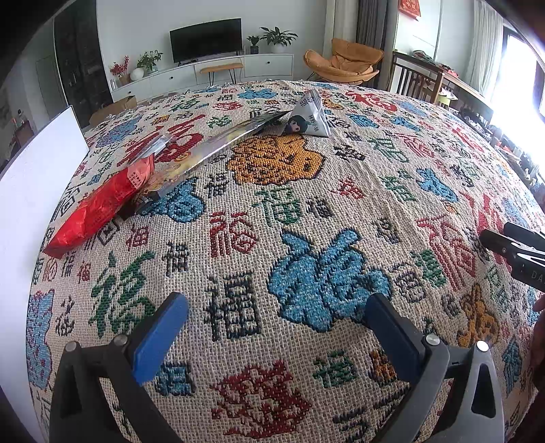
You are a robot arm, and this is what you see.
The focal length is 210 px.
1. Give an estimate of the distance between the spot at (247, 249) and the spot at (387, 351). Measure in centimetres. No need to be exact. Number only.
10
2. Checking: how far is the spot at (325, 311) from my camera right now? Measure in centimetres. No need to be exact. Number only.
11
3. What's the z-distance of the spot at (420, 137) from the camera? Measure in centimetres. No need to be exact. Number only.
25
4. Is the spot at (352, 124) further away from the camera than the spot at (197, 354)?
Yes
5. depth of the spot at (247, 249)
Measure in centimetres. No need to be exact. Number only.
13
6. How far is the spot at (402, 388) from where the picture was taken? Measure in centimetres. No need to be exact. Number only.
8
